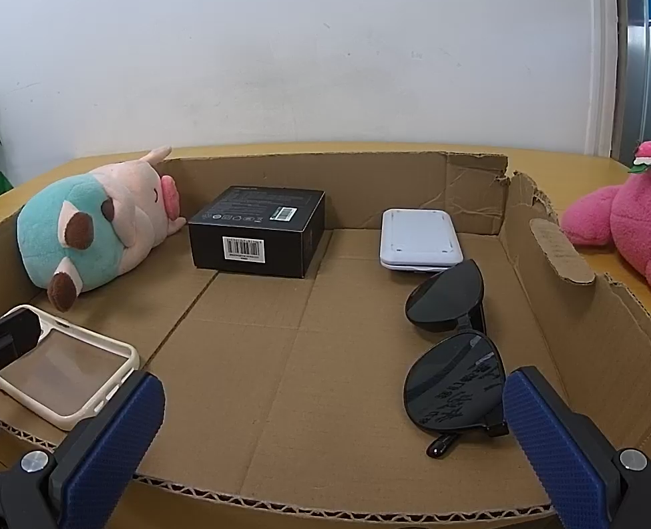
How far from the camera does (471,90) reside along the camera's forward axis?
0.77 m

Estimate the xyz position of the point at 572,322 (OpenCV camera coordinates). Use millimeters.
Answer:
(143, 35, 206)

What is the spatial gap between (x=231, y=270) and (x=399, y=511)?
9.46 inches

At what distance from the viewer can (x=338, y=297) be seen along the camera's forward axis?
0.30 metres

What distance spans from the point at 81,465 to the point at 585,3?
1.03 meters

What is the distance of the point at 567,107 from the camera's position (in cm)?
74.9

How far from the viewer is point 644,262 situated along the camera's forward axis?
28.3cm

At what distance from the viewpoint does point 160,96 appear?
2.790 ft

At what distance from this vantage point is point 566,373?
0.20 m

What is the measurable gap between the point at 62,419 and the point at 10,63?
3.936 ft

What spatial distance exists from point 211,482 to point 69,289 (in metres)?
0.17

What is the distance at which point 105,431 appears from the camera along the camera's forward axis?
76 millimetres

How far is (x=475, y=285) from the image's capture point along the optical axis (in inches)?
9.36

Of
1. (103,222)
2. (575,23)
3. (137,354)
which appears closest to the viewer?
(137,354)

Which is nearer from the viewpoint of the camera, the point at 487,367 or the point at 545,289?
the point at 487,367

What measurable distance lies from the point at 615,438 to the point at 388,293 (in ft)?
0.63

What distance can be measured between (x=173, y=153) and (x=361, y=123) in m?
0.42

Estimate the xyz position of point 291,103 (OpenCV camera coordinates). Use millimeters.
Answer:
(-74, -345, 832)

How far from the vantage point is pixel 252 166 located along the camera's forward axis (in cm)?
40.5

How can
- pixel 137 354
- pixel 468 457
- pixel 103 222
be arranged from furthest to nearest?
pixel 103 222, pixel 137 354, pixel 468 457

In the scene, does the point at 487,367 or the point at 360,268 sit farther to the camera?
the point at 360,268

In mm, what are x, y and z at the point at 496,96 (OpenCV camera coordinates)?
(364, -356, 768)

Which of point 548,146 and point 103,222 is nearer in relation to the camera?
point 103,222
